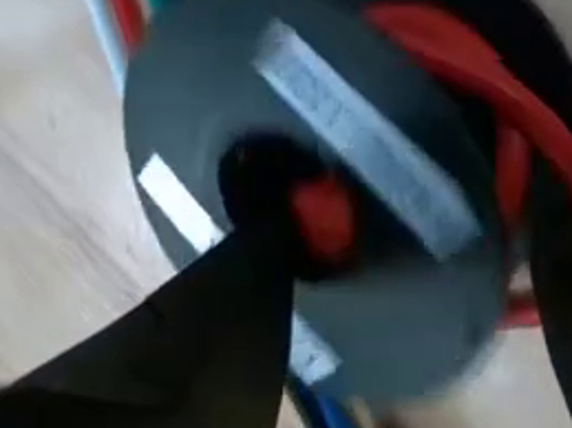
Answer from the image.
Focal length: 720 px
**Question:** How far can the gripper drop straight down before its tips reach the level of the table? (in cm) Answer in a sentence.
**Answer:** The tool tip's height over the table is 1.8 cm.

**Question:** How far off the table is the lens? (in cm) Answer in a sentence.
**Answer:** The camera is 9.8 cm above the table.

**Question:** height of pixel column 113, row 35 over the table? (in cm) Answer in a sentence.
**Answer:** Measured up from the table, pixel column 113, row 35 is at 0.0 cm.

